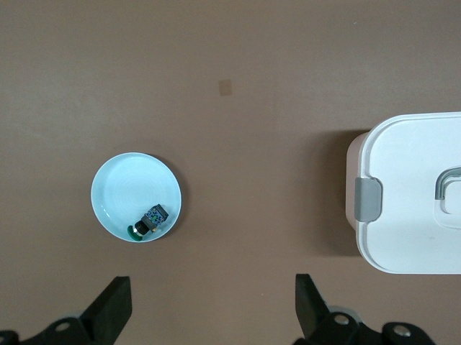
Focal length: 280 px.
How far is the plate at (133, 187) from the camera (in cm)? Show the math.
Real size ≈ 18.6 cm
Edge pixels: (115, 156), (157, 239)
Apparent size = √((157 − 115)² + (239 − 156)²) = 93 px
Depth = focal length × real size / apparent size = 280 × 18.6 / 93 = 56.0 cm
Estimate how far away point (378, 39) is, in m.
0.512
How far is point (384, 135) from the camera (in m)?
0.384
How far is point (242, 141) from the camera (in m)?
0.551
